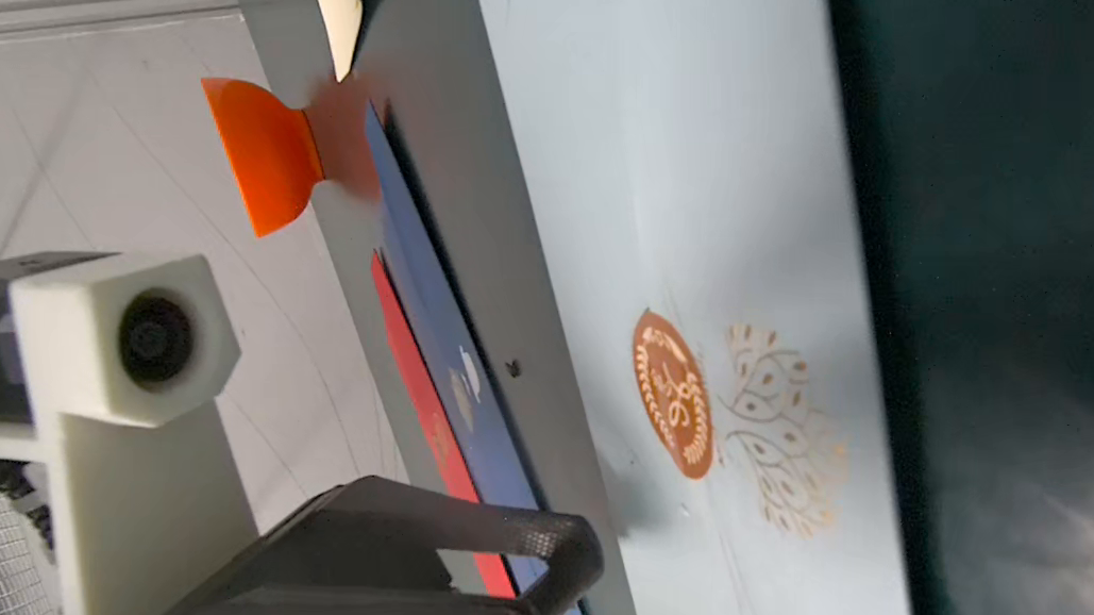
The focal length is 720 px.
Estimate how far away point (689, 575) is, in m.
0.155
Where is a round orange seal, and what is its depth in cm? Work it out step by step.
Position in the image: (672, 392)
Endpoints: (644, 313), (705, 475)
Apparent size = √((705 - 644)² + (475 - 313)²) = 173 px
Real size ≈ 3.1 cm
Distance from the camera = focal length × real size / apparent size = 720 × 3.1 / 173 = 12.9 cm
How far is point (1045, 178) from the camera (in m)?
0.063
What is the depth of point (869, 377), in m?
0.088
